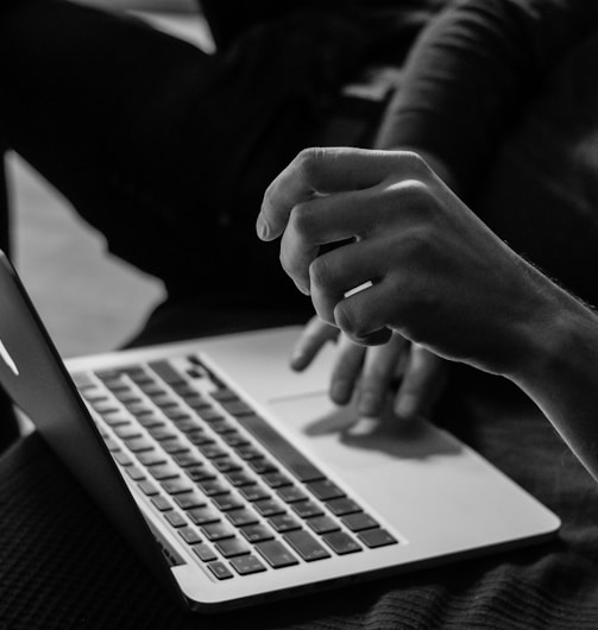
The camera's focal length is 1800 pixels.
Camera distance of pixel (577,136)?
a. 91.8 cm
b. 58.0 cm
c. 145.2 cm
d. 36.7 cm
c. 145.2 cm
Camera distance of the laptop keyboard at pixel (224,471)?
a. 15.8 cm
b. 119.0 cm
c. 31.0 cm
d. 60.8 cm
b. 119.0 cm
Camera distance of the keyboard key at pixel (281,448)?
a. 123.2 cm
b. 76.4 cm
a. 123.2 cm
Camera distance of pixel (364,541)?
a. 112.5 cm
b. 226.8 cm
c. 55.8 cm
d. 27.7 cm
a. 112.5 cm
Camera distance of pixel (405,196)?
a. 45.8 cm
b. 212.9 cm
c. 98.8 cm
c. 98.8 cm
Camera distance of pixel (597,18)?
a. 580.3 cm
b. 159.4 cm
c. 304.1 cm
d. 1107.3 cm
b. 159.4 cm
